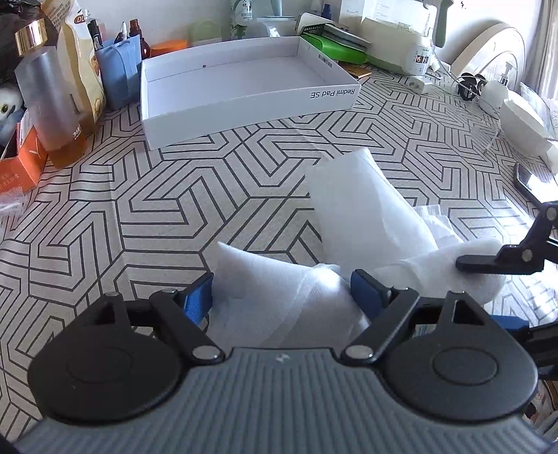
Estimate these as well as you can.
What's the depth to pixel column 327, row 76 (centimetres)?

34.3

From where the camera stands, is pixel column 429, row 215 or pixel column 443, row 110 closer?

pixel column 429, row 215

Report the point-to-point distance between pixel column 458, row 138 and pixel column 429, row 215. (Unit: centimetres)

21.6

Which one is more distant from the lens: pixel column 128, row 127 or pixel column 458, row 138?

pixel column 458, row 138

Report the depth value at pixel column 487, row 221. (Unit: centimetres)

22.1

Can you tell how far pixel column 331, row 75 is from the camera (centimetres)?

33.4

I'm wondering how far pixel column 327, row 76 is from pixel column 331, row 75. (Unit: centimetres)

1.0

